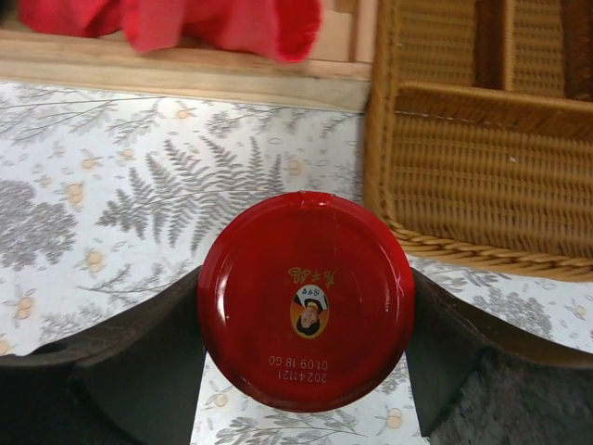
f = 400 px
Prompt: Tell me the distance from the camera to the point at <320, 142>. A rough figure will do.
Response: 347 mm

Prompt: How far is the point at <236, 283> from me, looking through this camera? A rough figure will do.
Response: 118 mm

Prompt: Check whether the distance from the camera to the point at <286, 91> is below 180 mm. Return a boolean.
Response: false

Prompt: The point at <97, 95>: less than 200 mm from camera? Return a boolean.
Response: false

Prompt: how far away is the point at <85, 186> from the camera in this shot
A rough figure will do.
Response: 334 mm

Prompt: How far is the point at <326, 367> to the point at <526, 297>? A rough figure will do.
Response: 278 mm

Prompt: Is the point at <326, 367> more in the foreground than the point at <526, 297>? Return a boolean.
Response: true

Prompt: How far is the point at <286, 91> away from the point at <97, 95>? A rough figure will do.
Response: 165 mm

